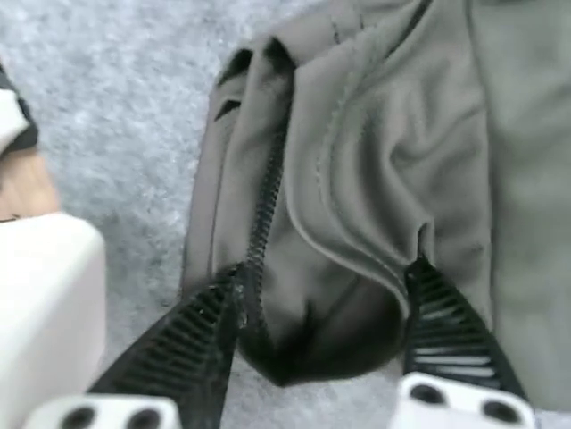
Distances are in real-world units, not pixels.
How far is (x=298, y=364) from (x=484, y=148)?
86 millimetres

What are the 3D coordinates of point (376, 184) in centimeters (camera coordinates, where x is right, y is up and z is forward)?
(2.6, 0.6, 11.1)

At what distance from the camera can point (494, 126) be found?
108 millimetres

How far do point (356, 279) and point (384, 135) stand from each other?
0.149ft

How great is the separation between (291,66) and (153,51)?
35mm

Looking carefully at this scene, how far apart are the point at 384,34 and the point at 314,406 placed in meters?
0.140

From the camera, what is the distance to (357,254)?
0.117 meters

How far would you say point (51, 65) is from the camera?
102mm

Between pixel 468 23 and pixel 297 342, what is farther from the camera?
pixel 297 342

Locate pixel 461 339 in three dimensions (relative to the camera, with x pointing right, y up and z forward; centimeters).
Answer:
(4.0, -2.9, 9.0)

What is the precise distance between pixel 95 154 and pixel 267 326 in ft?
0.236

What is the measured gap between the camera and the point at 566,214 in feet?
0.375

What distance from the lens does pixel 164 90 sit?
0.107m

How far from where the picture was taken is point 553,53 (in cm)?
9.9

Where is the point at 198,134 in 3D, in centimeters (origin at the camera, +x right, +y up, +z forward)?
(-2.3, 2.0, 11.2)

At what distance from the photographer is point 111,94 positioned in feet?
0.348

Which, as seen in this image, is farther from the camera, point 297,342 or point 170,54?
point 297,342

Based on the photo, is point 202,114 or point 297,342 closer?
point 202,114

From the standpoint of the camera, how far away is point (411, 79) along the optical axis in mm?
102

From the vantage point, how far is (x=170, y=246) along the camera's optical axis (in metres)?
0.130

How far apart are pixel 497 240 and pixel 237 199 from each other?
0.078 metres
